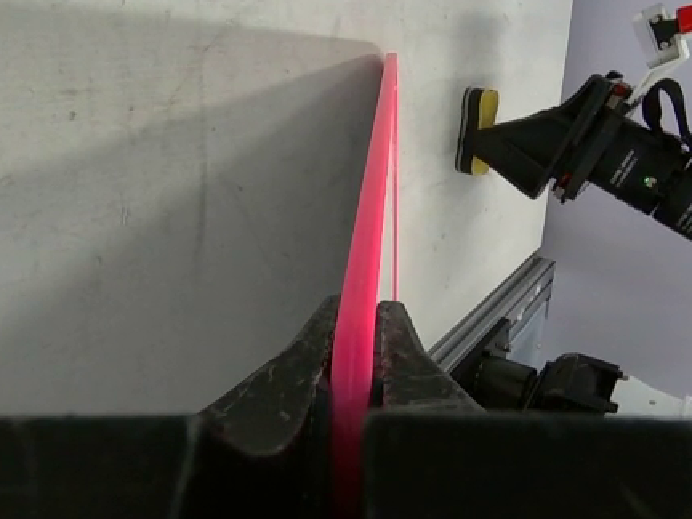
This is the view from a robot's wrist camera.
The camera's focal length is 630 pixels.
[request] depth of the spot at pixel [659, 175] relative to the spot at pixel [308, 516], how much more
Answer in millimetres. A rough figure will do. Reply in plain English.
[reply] How much farther the spot at pixel [659, 175] is than the spot at pixel [308, 516] from the camera: 355 millimetres.
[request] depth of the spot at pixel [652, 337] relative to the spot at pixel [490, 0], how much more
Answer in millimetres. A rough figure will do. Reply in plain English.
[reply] How much farther the spot at pixel [652, 337] is than the spot at pixel [490, 0] from the camera: 344 millimetres.
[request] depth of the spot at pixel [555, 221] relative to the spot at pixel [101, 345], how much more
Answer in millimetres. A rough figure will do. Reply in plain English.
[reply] How much farther the spot at pixel [555, 221] is than the spot at pixel [101, 345] from the camera: 612 millimetres.
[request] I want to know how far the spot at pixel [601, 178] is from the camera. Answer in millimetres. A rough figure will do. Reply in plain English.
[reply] The photo places the spot at pixel [601, 178] at a depth of 452 millimetres.
